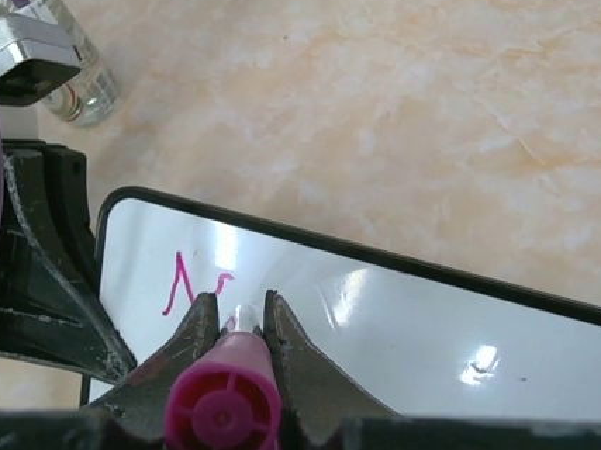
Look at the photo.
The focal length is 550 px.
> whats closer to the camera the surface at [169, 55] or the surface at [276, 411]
The surface at [276, 411].
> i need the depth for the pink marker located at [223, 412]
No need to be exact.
7 centimetres.
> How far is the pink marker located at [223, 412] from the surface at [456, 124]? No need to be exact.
37 centimetres.
